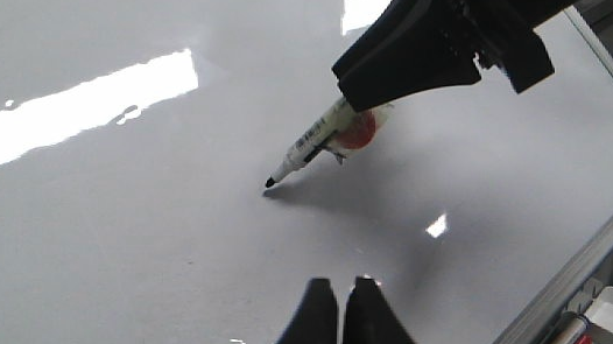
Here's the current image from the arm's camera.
The whiteboard at (108,5) appears at a camera distance of 35cm.
In the pointing direction, the distance still to close between the jaws and the marker at (315,141) is 22cm.
The sideways and vertical offset from the gripper's axis to the whiteboard at (108,5) is 14cm to the left and 3cm up.
The lateral correction needed for the marker at (315,141) is to the left.
